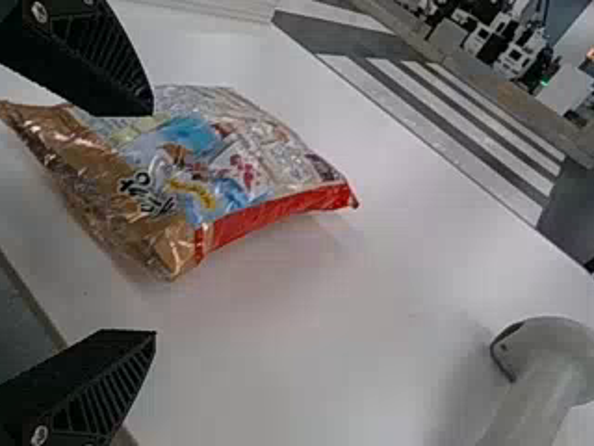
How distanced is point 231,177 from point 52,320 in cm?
12.7

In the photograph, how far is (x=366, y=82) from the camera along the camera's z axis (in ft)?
11.632

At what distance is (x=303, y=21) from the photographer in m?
4.172

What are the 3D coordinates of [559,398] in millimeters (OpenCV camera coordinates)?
(164, 109, 247)

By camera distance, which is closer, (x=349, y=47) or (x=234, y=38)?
(x=234, y=38)

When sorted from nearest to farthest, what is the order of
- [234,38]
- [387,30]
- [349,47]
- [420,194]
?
[420,194]
[234,38]
[349,47]
[387,30]

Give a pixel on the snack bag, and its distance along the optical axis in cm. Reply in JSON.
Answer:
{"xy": [219, 175], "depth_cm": 26.1}

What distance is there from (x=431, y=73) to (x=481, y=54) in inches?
149.34

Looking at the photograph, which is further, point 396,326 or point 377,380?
point 396,326

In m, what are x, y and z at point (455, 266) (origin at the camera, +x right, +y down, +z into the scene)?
(0.166, 0.046, 0.418)

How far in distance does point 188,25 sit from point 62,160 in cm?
42.3

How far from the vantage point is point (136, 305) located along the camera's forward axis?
0.756 ft

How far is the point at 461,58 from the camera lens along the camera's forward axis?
6714mm

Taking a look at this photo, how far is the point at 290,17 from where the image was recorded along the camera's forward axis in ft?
13.102

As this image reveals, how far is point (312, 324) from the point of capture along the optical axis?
278 mm

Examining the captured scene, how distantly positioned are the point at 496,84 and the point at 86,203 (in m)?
7.340

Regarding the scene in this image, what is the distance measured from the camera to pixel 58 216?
0.251m

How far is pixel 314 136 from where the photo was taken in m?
0.490
